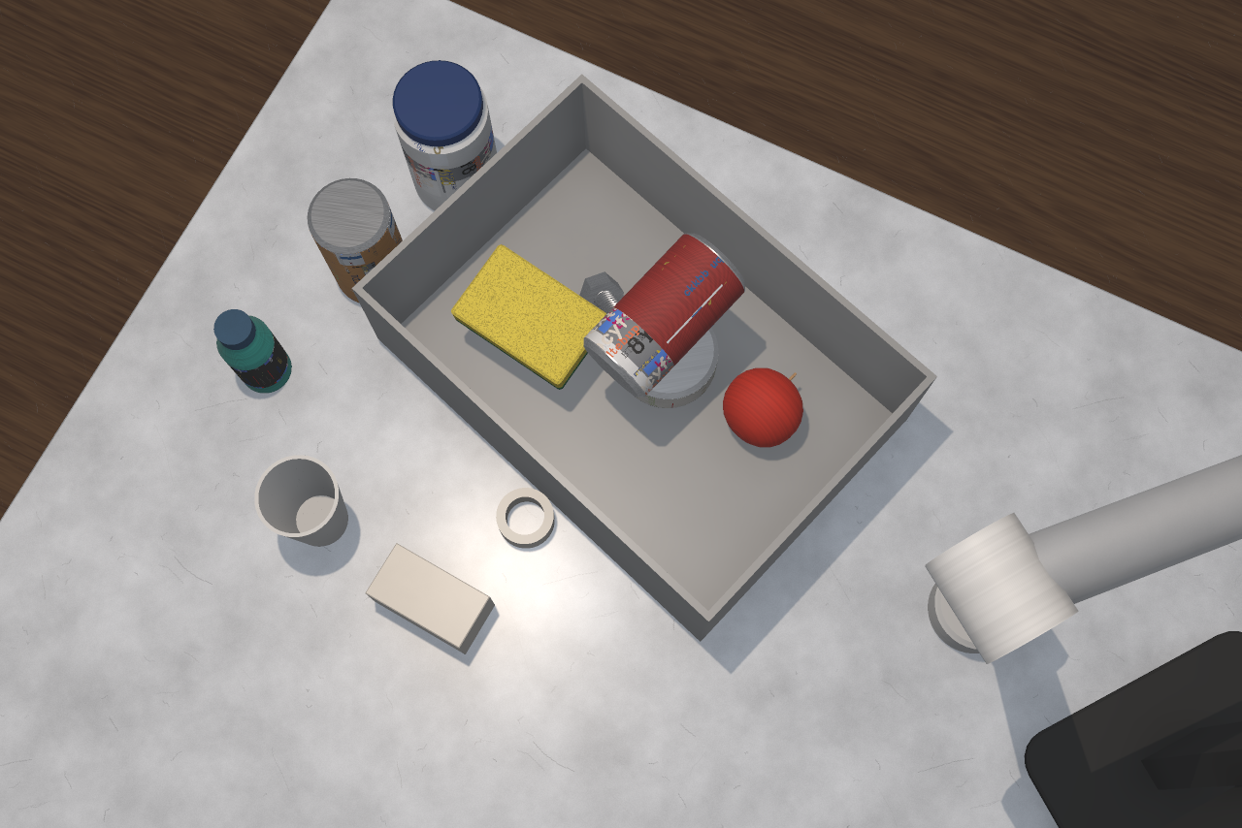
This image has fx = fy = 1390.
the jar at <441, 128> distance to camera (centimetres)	110
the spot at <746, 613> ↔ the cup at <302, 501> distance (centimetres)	38
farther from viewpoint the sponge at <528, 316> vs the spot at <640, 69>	spot at <640, 69>
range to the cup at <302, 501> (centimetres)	116
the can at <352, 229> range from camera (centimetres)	110
